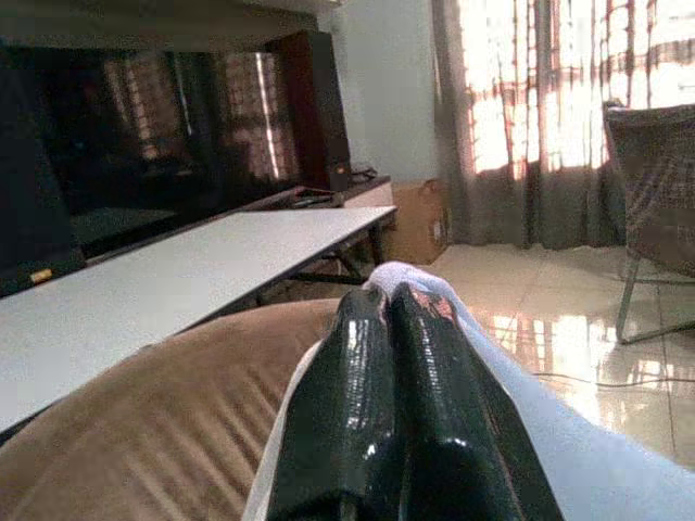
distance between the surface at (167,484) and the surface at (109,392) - 13.7cm.
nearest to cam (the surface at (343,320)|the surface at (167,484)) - The surface at (343,320).
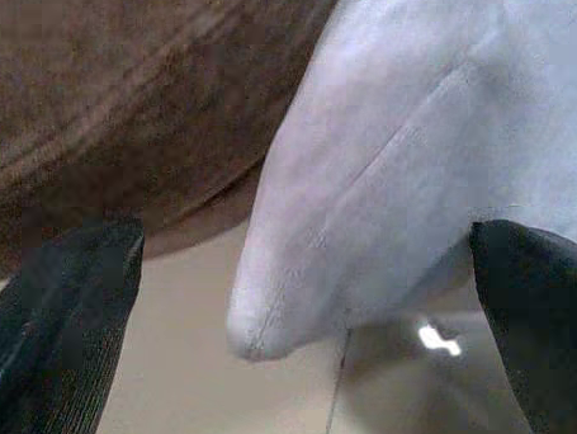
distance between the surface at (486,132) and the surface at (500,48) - 1.5cm.
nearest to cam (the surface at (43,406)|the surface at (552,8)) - The surface at (43,406).
